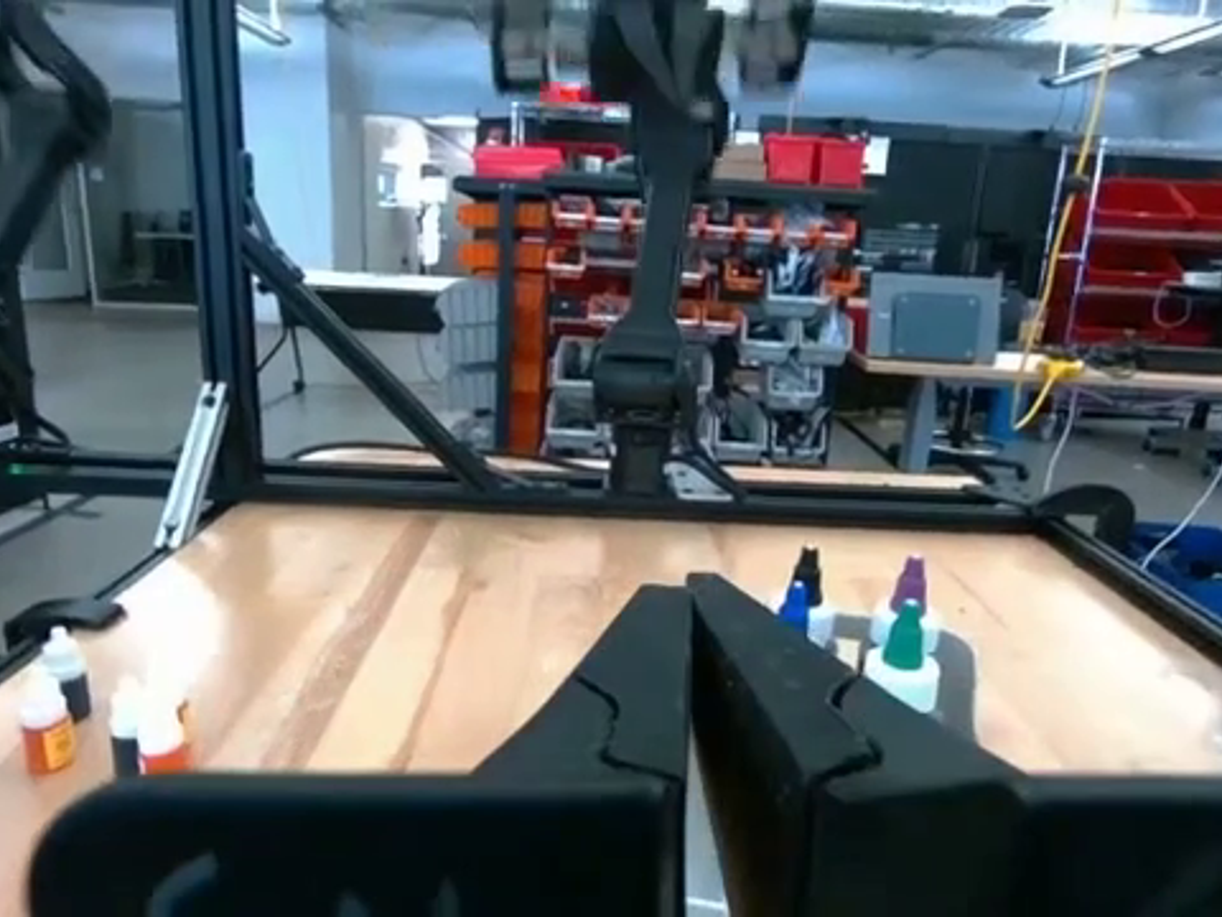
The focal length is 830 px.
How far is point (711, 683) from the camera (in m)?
0.088
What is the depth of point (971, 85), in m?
4.643
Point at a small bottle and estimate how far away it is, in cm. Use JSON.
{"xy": [44, 711], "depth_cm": 36.8}
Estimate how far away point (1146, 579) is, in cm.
61.9
